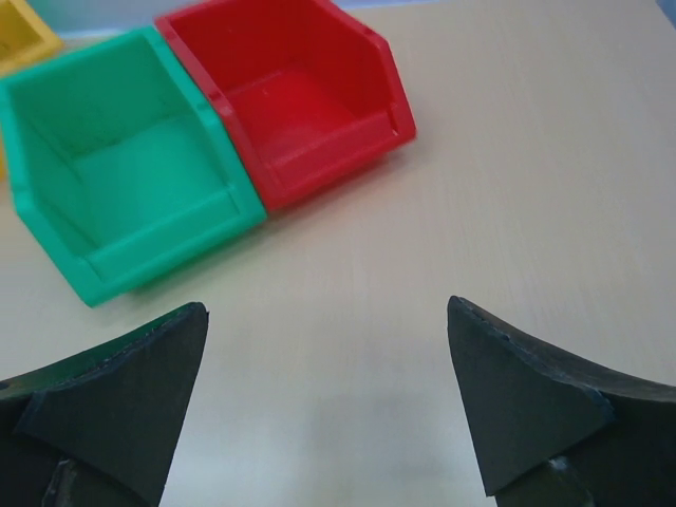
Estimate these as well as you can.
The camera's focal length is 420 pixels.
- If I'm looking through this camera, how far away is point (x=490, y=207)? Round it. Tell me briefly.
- The depth is 11 inches.
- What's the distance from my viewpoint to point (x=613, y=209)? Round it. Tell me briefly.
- 11 inches.
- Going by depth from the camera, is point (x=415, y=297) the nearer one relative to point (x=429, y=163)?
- yes
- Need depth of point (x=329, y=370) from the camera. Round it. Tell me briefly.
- Close to 9 inches.
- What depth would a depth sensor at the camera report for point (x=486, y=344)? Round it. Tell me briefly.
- 4 inches, roughly.
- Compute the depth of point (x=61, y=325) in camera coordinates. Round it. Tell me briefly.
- Close to 11 inches.
